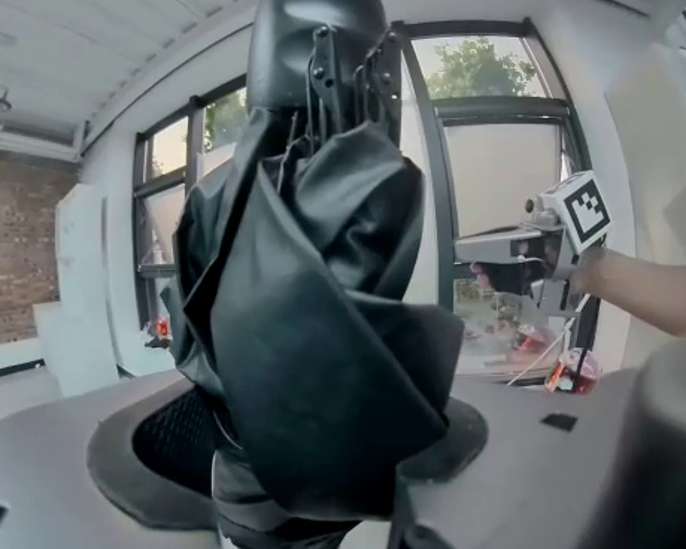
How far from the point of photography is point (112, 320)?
146.9cm

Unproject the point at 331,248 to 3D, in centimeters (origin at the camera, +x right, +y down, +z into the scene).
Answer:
(-0.3, -0.8, 7.2)

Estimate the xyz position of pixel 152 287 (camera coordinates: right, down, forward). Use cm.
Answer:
(-185.0, 16.9, 173.5)

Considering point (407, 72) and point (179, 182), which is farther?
point (179, 182)

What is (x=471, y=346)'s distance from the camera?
4.306 ft

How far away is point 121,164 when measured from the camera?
140.8 centimetres

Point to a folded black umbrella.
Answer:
(313, 273)

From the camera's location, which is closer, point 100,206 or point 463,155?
point 463,155

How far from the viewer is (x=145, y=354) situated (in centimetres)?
151.4

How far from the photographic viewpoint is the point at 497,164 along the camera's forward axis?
109.5 centimetres

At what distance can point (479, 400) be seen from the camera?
1.124 metres

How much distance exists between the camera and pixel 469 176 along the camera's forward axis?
3.700 feet

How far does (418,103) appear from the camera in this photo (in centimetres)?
102.6

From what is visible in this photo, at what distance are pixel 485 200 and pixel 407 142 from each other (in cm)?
53.2

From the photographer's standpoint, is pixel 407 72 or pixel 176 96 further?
pixel 176 96

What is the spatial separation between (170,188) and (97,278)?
43.77 inches

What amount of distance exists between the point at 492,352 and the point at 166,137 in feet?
10.524

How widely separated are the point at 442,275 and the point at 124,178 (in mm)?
2840
